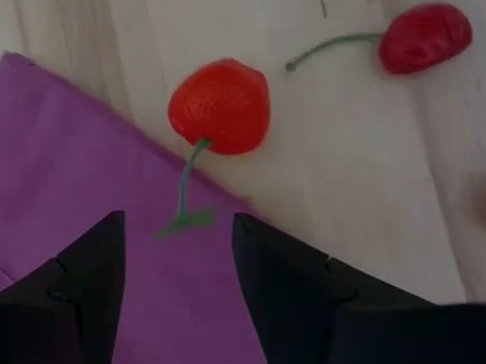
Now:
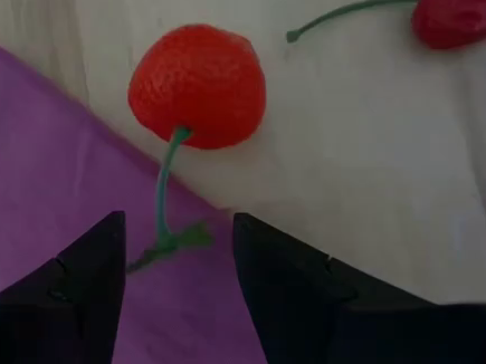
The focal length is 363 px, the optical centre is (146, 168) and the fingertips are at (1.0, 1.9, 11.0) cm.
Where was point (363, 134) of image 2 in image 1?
[346, 139]
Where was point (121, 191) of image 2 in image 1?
[160, 186]
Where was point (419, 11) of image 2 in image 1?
[382, 47]
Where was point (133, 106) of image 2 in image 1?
[171, 120]
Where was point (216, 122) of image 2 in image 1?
[235, 134]
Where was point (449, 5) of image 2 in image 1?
[402, 43]
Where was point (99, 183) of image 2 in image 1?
[143, 181]
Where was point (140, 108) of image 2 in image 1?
[177, 122]
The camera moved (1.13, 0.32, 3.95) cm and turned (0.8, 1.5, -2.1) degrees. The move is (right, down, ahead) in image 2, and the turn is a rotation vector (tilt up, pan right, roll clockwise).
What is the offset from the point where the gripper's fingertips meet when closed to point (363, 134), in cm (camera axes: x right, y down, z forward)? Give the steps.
Match in image 1: (346, 139)
Lens distortion: small
Without the rotation = (346, 139) rotated by (-0.8, -1.5, 2.1) degrees = (334, 152)
Parallax in x = 334 - 363 = -29 px
Pixels from centre = 334 - 146 = 188 px
Depth = (focal length * move right - pixels from centre * move ahead) / parallax = (363 * 1.13 - 188 * 3.95) / (-29) = (410.19 - 742.6) / (-29) = -332.41 / (-29) = 11.5 cm
Right of the camera = (x - centre x) * depth / focal length = (363 - 146) * 11.5 / 363 = 6.9 cm
Down from the camera = (y - centre y) * depth / focal length = (134 - 168) * 11.5 / 363 = -1.1 cm
Offset = (right, down, depth) - fingertips = (6.9, -1.1, 11.5) - (1.0, 1.9, 11.0) = (5.9, -3.0, 0.5) cm
Would closing now pinch that exact spot? no
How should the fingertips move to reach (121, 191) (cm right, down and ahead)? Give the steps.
Match in image 1: (160, 186)
Lens distortion: small
Without the rotation = (160, 186) rotated by (-0.8, -1.5, 2.1) degrees = (150, 191)
Parallax in x = 150 - 121 = 29 px
Pixels from centre = 150 - 146 = 4 px
Depth = (focal length * move right - pixels from centre * move ahead) / parallax = (363 * 1.13 - 4 * 3.95) / 29 = (410.19 - 15.8) / 29 = 394.39 / 29 = 13.6 cm
Right of the camera = (x - centre x) * depth / focal length = (121 - 146) * 13.6 / 363 = -0.9 cm
Down from the camera = (y - centre y) * depth / focal length = (191 - 168) * 13.6 / 363 = 0.9 cm
Offset = (right, down, depth) - fingertips = (-0.9, 0.9, 13.6) - (1.0, 1.9, 11.0) = (-1.9, -1.0, 2.6) cm
Would closing now pinch that exact spot? no
